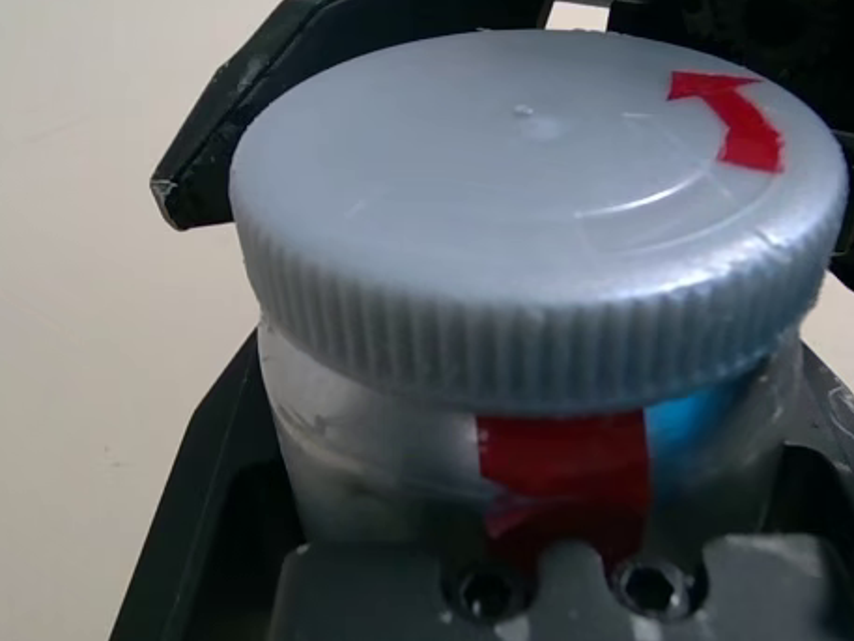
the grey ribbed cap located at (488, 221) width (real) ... 0.055 meters
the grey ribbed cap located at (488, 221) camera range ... 0.065 meters
